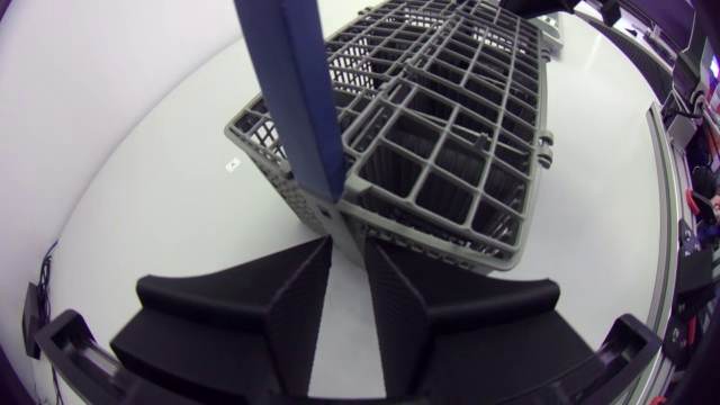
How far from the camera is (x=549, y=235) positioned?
171 mm

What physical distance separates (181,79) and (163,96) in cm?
5.9

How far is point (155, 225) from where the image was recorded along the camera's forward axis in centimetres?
25.1

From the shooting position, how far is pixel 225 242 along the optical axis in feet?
0.732

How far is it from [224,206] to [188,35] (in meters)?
0.468

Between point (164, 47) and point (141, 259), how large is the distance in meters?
0.455

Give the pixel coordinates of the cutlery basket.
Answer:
(451, 134)

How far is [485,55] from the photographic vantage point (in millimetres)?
117

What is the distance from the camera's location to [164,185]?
11.27 inches

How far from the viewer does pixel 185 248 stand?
227 mm

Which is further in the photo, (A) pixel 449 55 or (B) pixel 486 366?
(A) pixel 449 55

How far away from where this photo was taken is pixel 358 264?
18.1 centimetres

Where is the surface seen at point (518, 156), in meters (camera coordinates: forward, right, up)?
(0.094, 0.074, 0.012)

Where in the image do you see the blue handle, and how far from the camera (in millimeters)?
(295, 91), 57 millimeters

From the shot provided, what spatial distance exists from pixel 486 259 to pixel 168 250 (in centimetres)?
30.0

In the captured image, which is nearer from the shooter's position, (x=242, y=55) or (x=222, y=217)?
(x=222, y=217)

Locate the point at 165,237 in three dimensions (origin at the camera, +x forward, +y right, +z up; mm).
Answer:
(239, -216, -64)

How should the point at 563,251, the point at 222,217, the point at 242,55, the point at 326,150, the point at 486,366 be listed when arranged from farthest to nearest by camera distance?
the point at 242,55, the point at 222,217, the point at 563,251, the point at 326,150, the point at 486,366

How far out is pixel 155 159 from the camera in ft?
1.062
